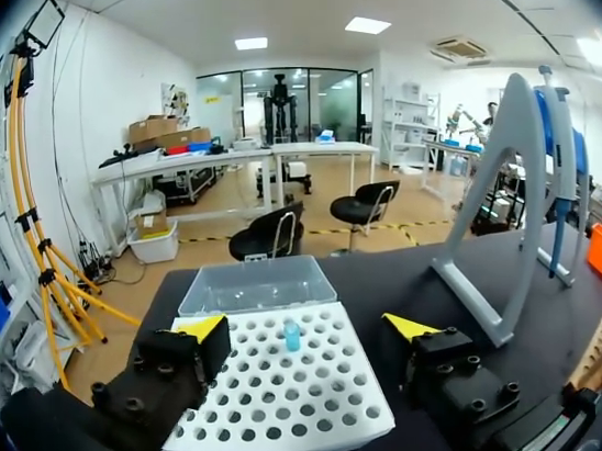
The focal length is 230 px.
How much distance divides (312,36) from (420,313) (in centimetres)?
469.0

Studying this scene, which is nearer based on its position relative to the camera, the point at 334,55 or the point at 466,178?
the point at 466,178

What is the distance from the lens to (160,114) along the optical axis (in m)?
3.00

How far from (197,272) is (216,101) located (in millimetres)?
5792

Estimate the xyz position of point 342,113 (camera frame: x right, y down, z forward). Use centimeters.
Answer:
(102.9, -283.8, 535.9)

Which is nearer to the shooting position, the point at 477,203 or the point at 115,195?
the point at 477,203

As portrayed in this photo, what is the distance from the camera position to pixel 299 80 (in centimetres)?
486.1

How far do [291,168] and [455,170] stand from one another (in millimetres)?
3647

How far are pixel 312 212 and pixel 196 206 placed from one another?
4.772 ft

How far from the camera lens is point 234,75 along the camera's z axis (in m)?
4.61

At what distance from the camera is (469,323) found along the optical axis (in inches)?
7.92

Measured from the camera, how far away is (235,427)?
0.08 metres

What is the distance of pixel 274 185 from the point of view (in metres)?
3.27

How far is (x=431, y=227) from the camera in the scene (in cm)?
208.3

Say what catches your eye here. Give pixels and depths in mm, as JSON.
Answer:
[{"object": "white tip box", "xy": [282, 397], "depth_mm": 100}]

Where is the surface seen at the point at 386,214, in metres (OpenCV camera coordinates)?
(0.901, -0.119, 2.363)

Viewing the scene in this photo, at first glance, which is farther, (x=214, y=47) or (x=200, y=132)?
(x=214, y=47)

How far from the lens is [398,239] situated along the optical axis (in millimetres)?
1882
